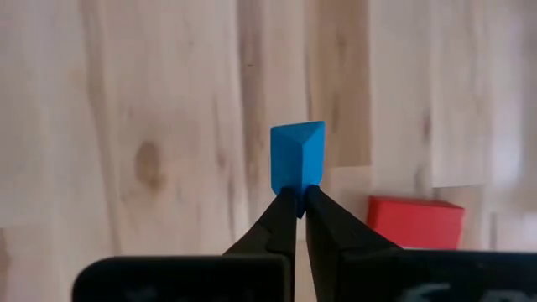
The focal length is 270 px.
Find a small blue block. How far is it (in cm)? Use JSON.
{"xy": [298, 155], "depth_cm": 10.0}
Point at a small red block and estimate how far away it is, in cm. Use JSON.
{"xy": [415, 221], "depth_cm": 18.3}
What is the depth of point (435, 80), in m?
0.190
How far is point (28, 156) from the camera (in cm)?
17.8
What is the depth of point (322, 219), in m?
0.076
